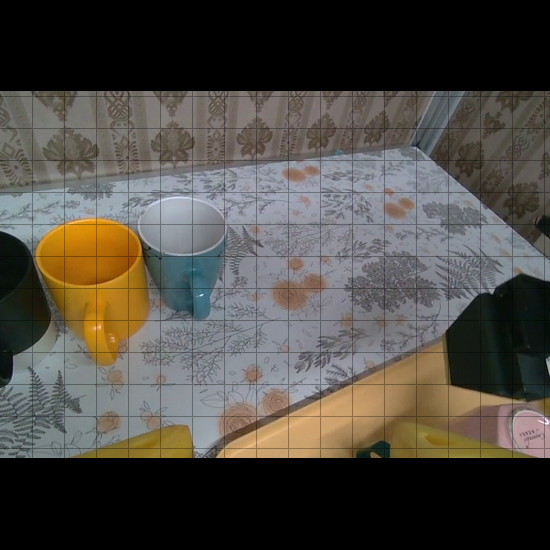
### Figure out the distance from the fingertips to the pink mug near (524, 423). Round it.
25 centimeters

